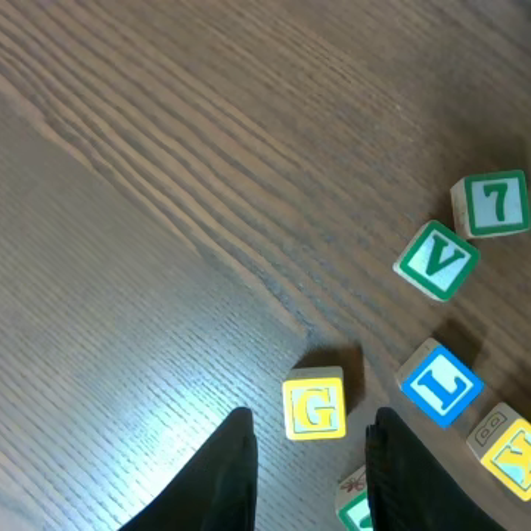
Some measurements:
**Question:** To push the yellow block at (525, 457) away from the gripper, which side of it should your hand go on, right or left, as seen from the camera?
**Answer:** left

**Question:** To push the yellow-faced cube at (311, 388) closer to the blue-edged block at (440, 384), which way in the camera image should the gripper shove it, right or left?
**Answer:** right

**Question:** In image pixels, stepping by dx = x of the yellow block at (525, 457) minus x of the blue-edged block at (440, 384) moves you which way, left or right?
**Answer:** right

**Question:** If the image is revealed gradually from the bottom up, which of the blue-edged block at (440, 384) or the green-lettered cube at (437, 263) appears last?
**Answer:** the green-lettered cube

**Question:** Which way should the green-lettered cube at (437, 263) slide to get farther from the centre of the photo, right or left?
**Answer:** right

